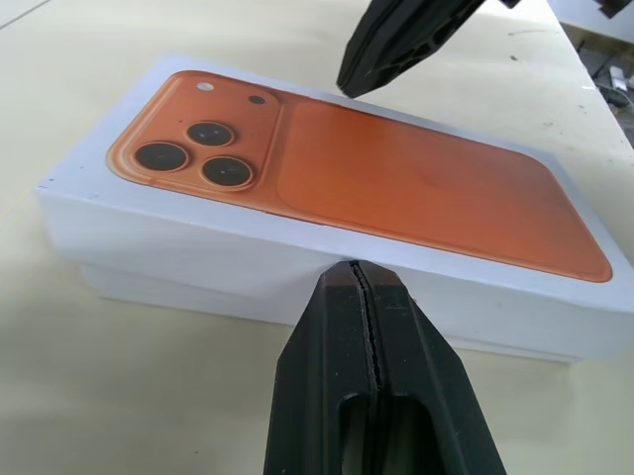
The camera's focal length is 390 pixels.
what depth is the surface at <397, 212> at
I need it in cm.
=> I'd say 11 cm.
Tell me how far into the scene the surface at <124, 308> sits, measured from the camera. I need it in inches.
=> The surface at <124, 308> sits about 5 in away.
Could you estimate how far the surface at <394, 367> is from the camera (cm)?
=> Approximately 6 cm.
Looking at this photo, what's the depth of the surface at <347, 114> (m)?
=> Estimated at 0.15 m.
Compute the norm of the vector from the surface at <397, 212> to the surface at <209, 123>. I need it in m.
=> roughly 0.07 m
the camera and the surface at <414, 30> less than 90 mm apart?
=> nope
